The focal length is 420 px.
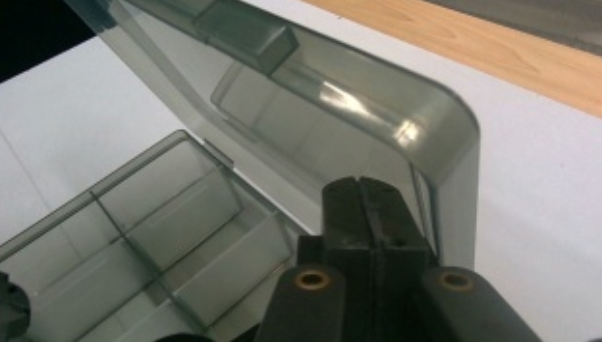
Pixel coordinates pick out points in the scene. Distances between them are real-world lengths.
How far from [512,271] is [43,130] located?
371 millimetres

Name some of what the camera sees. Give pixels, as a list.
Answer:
- raised lid [298, 87]

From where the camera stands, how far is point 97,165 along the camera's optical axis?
32.3 centimetres

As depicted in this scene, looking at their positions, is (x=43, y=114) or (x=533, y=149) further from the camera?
(x=43, y=114)

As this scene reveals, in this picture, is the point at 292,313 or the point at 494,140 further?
the point at 494,140

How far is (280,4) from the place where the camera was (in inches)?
17.61

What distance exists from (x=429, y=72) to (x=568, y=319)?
20.8 centimetres

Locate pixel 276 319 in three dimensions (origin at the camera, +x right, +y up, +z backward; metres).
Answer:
(-0.003, -0.022, -0.061)

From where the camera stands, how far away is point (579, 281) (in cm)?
20.1

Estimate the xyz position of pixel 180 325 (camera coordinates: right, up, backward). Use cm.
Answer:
(-5.7, -7.3, -19.7)

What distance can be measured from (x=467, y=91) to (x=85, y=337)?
0.295 metres

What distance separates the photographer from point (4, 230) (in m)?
0.292

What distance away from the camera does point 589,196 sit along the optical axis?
0.233m

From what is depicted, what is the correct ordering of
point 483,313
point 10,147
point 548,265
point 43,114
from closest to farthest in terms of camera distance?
point 483,313 < point 548,265 < point 10,147 < point 43,114

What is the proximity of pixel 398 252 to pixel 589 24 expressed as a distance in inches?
67.23

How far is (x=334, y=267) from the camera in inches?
2.99

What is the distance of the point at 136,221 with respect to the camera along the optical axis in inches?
10.62

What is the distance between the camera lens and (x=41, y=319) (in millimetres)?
204
